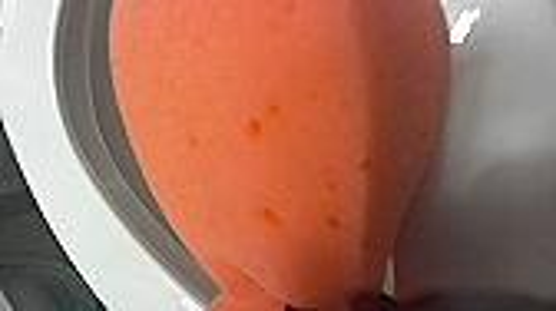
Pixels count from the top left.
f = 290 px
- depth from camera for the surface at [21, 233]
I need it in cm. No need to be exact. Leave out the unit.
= 80
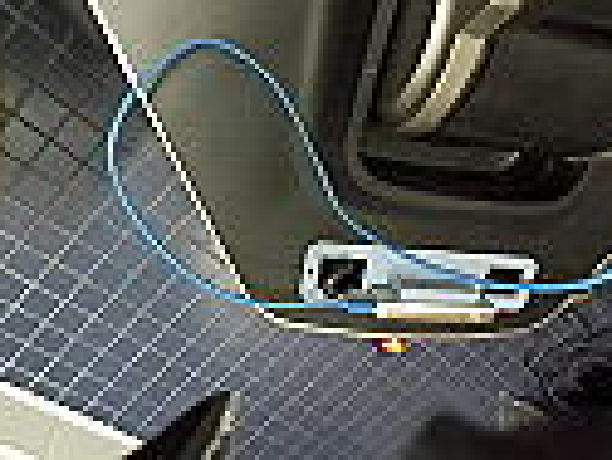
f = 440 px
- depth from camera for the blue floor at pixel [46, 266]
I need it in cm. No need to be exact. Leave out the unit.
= 65
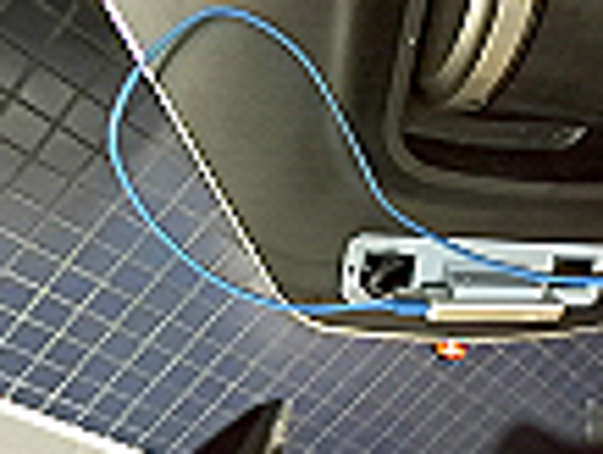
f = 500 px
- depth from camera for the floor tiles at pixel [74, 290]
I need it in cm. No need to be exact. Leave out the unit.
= 71
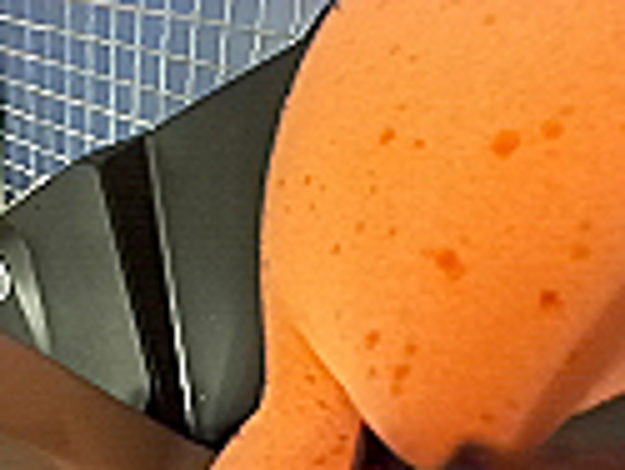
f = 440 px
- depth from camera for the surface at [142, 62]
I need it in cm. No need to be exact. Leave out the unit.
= 66
